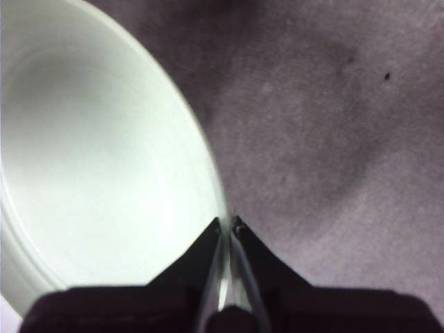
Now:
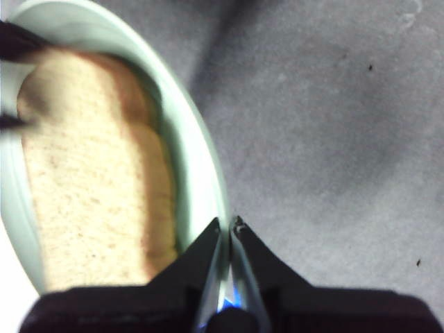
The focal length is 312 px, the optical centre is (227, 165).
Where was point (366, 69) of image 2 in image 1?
[381, 78]
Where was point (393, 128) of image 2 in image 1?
[417, 161]
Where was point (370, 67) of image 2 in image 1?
[387, 76]
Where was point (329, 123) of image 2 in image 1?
[330, 151]
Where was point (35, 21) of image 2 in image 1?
out of view
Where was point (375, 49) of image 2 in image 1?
[395, 50]
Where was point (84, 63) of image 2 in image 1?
out of view
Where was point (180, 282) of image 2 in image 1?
on the gripper
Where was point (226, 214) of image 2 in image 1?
moved
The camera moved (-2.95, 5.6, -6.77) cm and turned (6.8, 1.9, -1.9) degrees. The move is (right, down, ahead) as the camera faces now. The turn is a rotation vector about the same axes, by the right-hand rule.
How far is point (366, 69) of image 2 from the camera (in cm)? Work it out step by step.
Match in image 1: (381, 78)
Lens distortion: small
Corrected for the turn = (381, 78) rotated by (-6.8, -1.9, 1.9) degrees = (367, 123)
Parallax in y = 123 - 69 = 54 px
Pixels from centre = 123 - 165 = -42 px
Depth = (focal length × move down - pixels from centre × move ahead) / parallax = (312 × 5.6 - (-42) × (-6.77)) / 54 = (1747.2 - 284.34) / 54 = 1462.86 / 54 = 27.1 cm
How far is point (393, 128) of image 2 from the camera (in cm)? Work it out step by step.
Match in image 1: (417, 161)
Lens distortion: small
Corrected for the turn = (417, 161) rotated by (-6.8, -1.9, 1.9) degrees = (404, 204)
Parallax in y = 204 - 128 = 76 px
Pixels from centre = 204 - 165 = 39 px
Depth = (focal length × move down - pixels from centre × move ahead) / parallax = (312 × 5.6 - 39 × (-6.77)) / 76 = (1747.2 - (-264.03)) / 76 = 2011.23 / 76 = 26.5 cm
